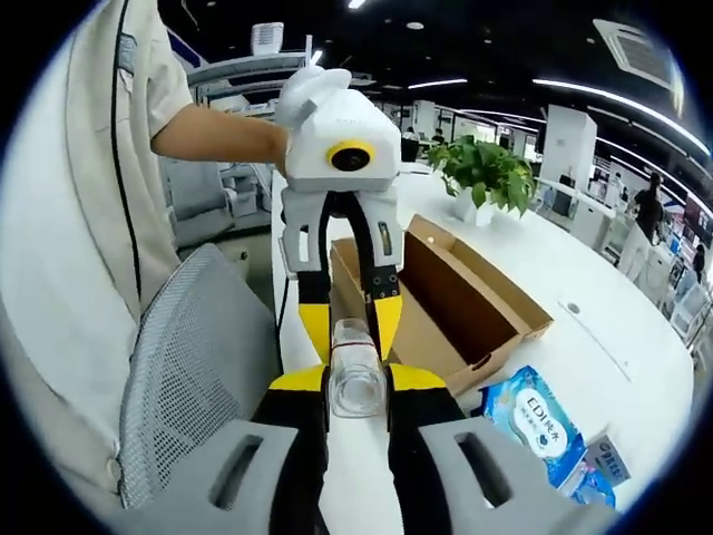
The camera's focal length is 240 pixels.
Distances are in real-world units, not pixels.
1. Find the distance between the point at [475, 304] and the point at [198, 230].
1851 mm
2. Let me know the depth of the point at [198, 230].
1490 mm
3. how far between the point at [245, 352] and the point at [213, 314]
70 mm
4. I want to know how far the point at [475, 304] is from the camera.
297 mm
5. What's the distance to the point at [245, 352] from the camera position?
273 mm
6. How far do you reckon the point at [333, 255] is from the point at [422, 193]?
753 mm
